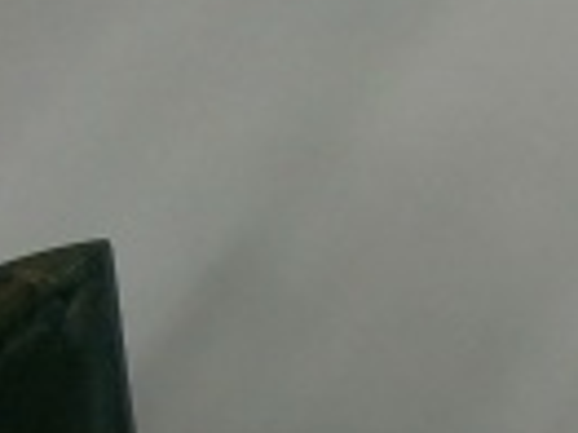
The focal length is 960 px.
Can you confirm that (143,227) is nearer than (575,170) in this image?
No

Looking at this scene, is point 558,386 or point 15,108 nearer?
point 558,386

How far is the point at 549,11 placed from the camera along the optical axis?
18.0 centimetres

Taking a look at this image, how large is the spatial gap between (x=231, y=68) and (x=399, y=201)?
4.5 centimetres

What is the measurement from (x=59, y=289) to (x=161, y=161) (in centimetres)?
11.0

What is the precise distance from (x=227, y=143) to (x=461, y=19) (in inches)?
2.00

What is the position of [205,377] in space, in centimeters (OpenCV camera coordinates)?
(-1.4, 2.8, 17.3)

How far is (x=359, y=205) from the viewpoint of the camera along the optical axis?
177 millimetres

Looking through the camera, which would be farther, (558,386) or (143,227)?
(143,227)

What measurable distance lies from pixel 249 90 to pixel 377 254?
4.4 cm

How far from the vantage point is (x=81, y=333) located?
8.5 centimetres

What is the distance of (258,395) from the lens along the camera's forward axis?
6.65 inches

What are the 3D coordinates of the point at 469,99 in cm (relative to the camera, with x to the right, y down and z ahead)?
(3.4, -2.2, 17.8)

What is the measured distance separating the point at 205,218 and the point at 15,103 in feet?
0.16

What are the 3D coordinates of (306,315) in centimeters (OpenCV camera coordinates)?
(0.4, 1.7, 17.2)

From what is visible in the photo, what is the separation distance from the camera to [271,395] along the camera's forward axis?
16.8cm

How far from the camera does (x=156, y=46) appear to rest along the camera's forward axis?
0.20 m

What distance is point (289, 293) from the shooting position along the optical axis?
174mm

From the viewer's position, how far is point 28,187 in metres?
0.20

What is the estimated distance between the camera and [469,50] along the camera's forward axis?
18.2 centimetres
